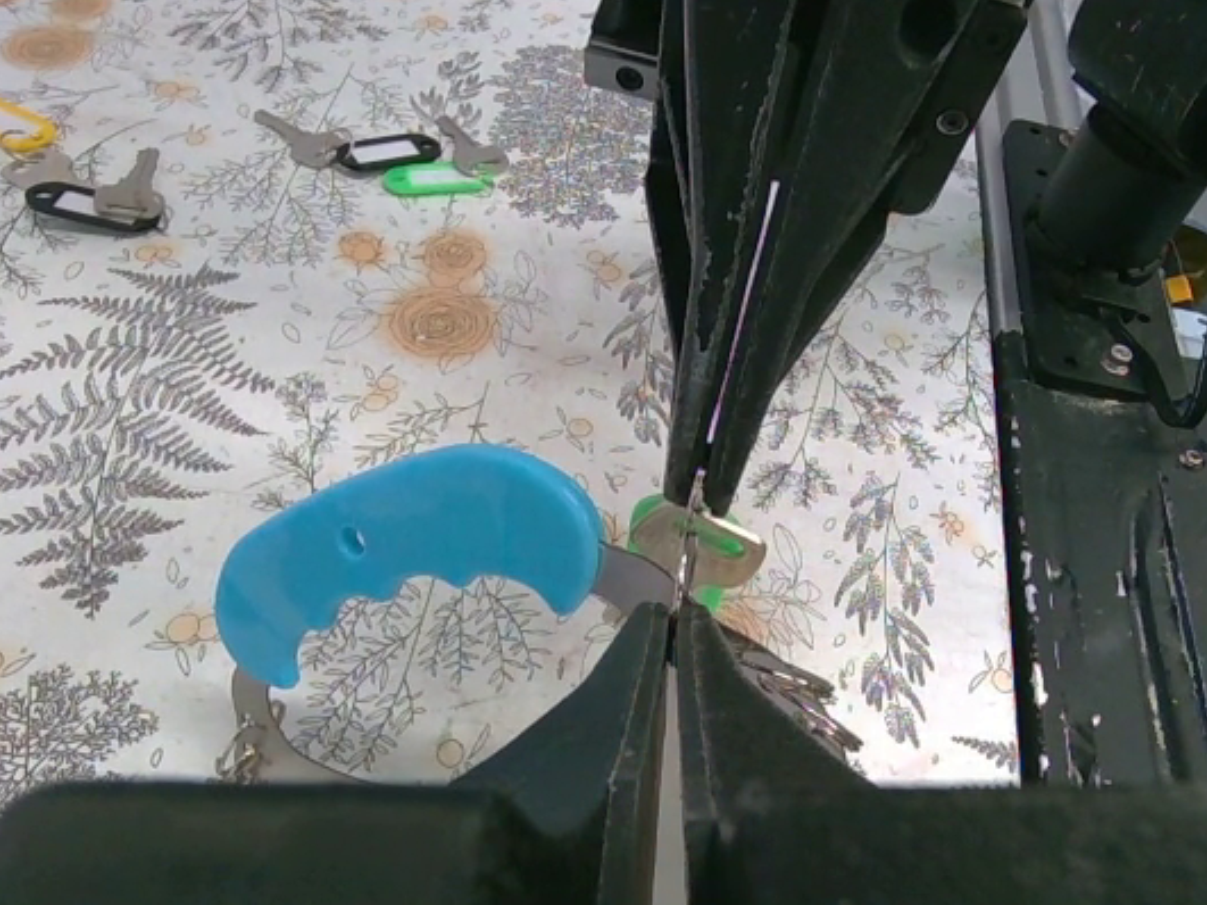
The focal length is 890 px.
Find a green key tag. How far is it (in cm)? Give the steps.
Position in the image: (435, 178)
Edges: (382, 181), (478, 177)
Span in pixels = sqrt((478 - 382)^2 + (181 - 177)^2) = 96 px
Real span ≈ 4.3 cm
Depth = focal length * real span / span in pixels = 890 * 4.3 / 96 = 39.9 cm
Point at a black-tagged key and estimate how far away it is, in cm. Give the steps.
Position in the image: (373, 155)
Edges: (335, 161), (440, 143)
Span in pixels = sqrt((440 - 335)^2 + (161 - 143)^2) = 107 px
Real span ≈ 4.9 cm
Depth = focal length * real span / span in pixels = 890 * 4.9 / 107 = 40.8 cm
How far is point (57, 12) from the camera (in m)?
0.436
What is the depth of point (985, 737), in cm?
28.7
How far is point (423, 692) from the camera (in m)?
0.269
